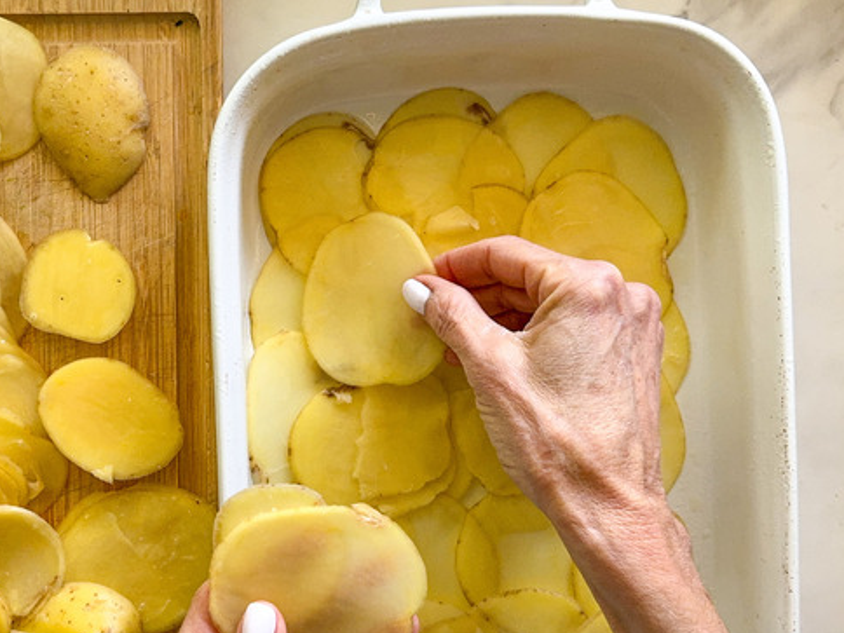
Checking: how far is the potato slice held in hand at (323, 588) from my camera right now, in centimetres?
51.0
